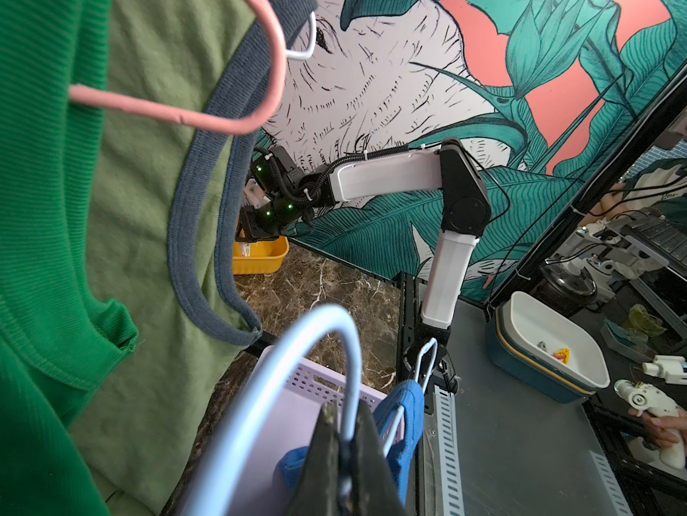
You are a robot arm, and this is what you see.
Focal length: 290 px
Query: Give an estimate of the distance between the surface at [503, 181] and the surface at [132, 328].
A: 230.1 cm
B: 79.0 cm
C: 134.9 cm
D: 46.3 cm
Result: B: 79.0 cm
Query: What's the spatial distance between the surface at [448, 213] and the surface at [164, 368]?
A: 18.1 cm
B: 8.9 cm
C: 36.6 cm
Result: C: 36.6 cm
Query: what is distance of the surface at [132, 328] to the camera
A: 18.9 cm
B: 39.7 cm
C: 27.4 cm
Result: A: 18.9 cm
